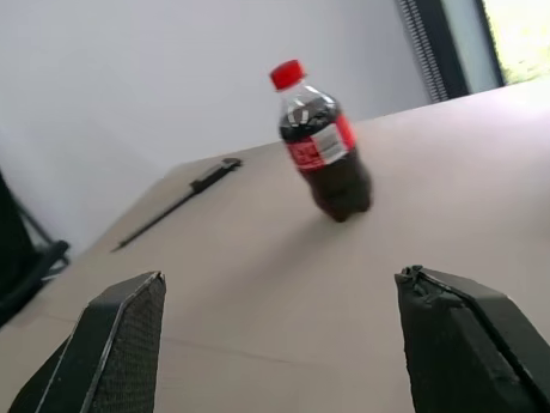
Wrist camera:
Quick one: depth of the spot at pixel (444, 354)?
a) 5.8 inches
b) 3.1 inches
b
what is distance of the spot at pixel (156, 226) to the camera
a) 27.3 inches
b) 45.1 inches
a
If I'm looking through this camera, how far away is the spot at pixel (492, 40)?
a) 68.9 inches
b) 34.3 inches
b
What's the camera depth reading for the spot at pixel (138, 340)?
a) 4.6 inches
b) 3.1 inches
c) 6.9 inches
b
